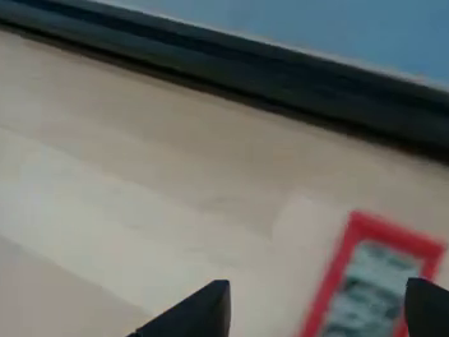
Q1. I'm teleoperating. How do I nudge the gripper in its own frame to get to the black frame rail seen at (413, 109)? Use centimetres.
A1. Right: 4.0 centimetres, up: 4.3 centimetres, forward: 7.1 centimetres.

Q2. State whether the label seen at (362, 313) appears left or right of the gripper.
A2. Right.

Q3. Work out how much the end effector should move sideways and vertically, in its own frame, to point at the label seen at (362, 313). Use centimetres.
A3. Right: 1.7 centimetres, down: 2.3 centimetres.

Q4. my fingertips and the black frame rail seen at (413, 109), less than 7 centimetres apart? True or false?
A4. False.

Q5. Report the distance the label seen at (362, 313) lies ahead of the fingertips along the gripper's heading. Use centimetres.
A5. 2.9 centimetres.

